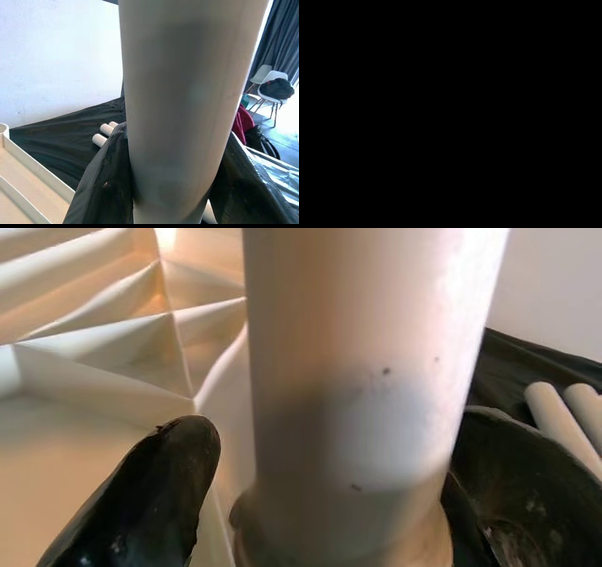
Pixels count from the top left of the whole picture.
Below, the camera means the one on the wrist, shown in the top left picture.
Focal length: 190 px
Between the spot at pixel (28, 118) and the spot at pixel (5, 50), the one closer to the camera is the spot at pixel (5, 50).
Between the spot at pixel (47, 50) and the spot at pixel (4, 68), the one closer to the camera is the spot at pixel (4, 68).
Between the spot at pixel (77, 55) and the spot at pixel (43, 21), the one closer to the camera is the spot at pixel (43, 21).
